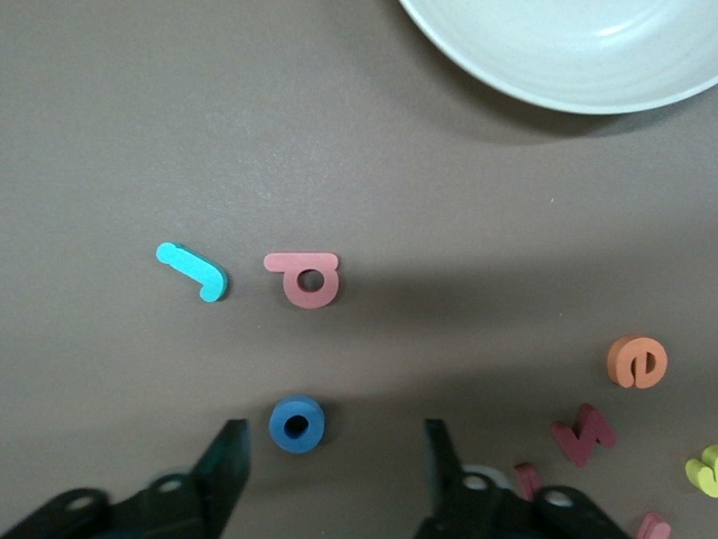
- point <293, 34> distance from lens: 18.9 centimeters.
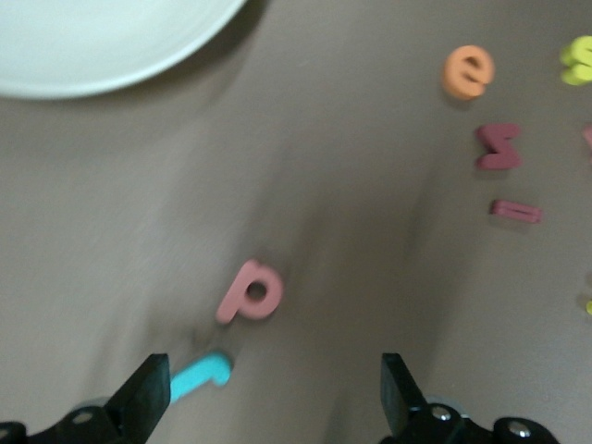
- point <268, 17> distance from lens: 18.2 centimeters.
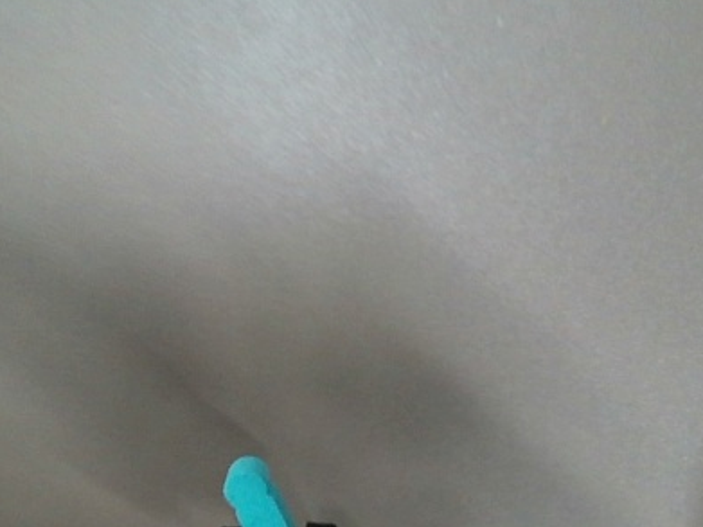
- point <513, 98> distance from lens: 17.0 centimeters.
